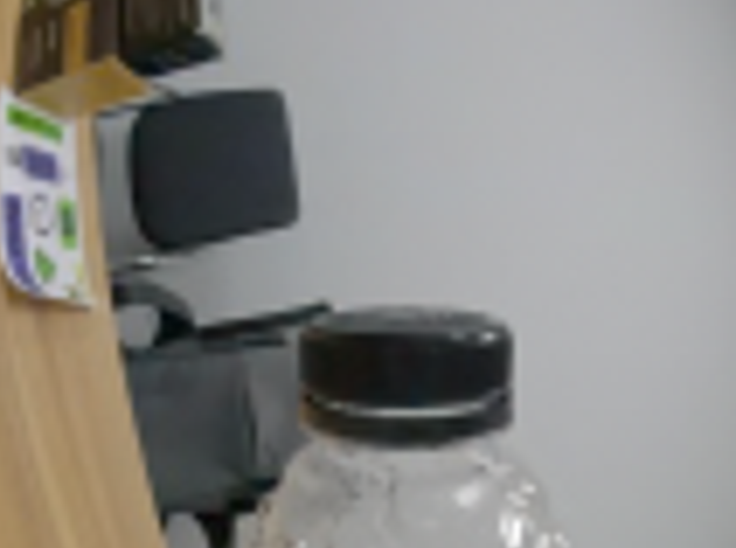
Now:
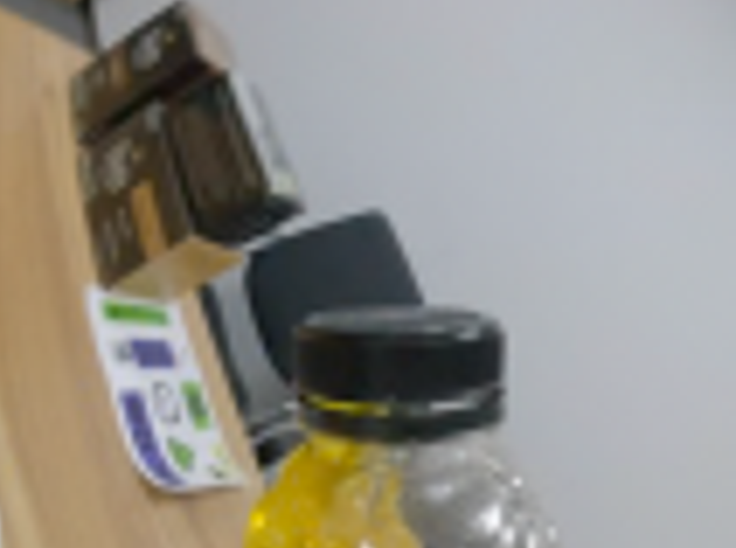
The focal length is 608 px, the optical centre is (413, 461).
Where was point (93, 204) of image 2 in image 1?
[29, 14]
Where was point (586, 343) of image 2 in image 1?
[445, 259]
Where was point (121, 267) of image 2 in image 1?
[37, 74]
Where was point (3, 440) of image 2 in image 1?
out of view
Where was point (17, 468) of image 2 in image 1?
out of view
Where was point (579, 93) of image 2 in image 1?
[508, 28]
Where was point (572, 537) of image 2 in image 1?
hidden
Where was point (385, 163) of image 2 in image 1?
[297, 46]
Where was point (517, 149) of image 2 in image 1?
[429, 63]
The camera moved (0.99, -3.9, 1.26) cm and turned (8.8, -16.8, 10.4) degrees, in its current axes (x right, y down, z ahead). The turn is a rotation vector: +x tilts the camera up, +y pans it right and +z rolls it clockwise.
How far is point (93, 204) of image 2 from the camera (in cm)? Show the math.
Match in image 1: (29, 14)
Lens distortion: too large to triangulate
Depth ≈ 44.1 cm
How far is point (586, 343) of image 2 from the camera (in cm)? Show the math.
Match in image 1: (445, 259)
Lens distortion: too large to triangulate
Depth ≈ 158.6 cm
